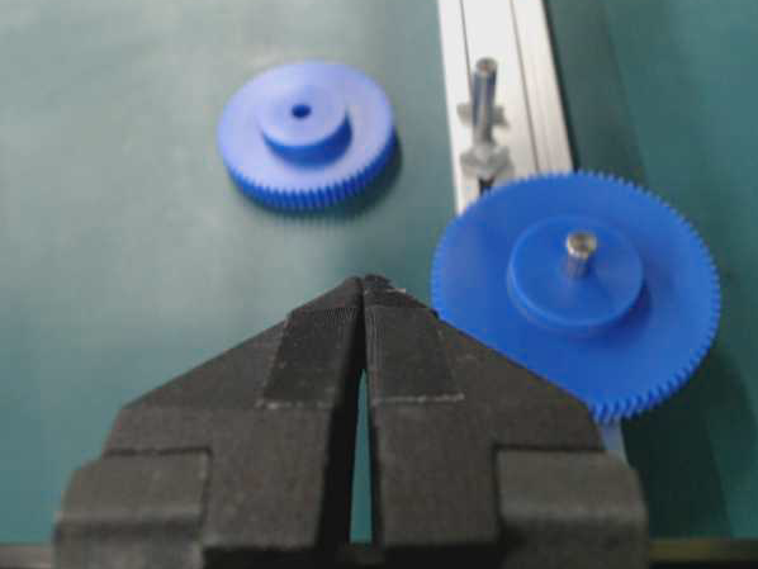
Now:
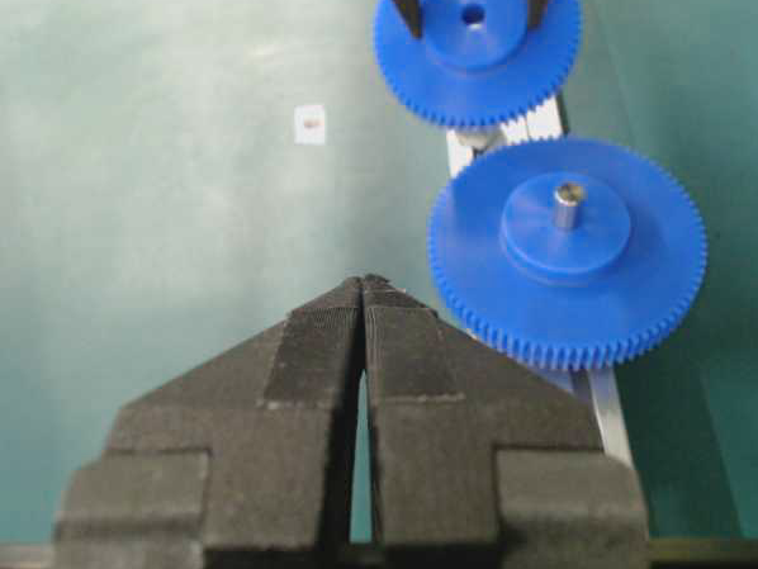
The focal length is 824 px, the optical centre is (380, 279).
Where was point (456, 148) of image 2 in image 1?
[462, 178]
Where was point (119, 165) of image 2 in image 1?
[110, 178]
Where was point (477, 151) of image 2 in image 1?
[483, 183]
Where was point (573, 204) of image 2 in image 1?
[584, 255]
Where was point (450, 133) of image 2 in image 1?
[457, 159]
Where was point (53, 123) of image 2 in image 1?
[42, 130]
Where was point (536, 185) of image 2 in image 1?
[547, 232]
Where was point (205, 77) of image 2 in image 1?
[201, 87]
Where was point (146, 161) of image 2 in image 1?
[138, 175]
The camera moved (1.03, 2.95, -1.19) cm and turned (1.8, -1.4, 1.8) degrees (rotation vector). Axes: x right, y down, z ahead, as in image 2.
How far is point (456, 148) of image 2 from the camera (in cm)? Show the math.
Match in image 1: (462, 178)
Lens distortion: small
Without the rotation = (462, 178) rotated by (-1.8, 1.4, -1.8) degrees = (479, 201)
Shift in y = 201 - 148 = 53 px
Pixels from centre = 201 - 279 = -78 px
Depth = (focal length · move down - pixels from centre · move ahead) / shift = (824 · 2.95 - (-78) · (-1.19)) / 53 = (2430.8 - 92.82) / 53 = 2337.98 / 53 = 44.1 cm
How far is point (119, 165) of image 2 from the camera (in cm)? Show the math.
Match in image 1: (110, 178)
Lens distortion: small
Without the rotation = (110, 178) rotated by (-1.8, 1.4, -1.8) degrees = (130, 213)
Shift in y = 213 - 165 = 48 px
Pixels from centre = 213 - 279 = -66 px
Depth = (focal length · move down - pixels from centre · move ahead) / shift = (824 · 2.95 - (-66) · (-1.19)) / 48 = (2430.8 - 78.54) / 48 = 2352.26 / 48 = 49.0 cm
